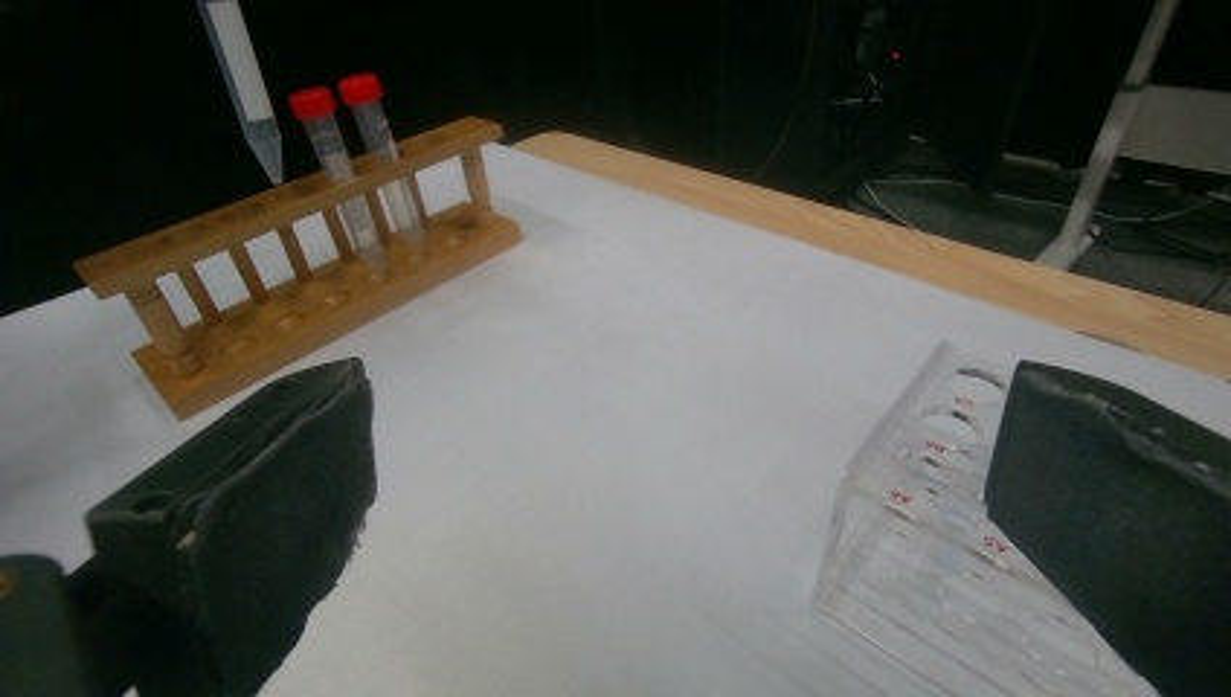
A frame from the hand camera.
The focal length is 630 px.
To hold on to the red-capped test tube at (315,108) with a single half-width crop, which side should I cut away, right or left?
right
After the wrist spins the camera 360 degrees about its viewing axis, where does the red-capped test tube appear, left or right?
left
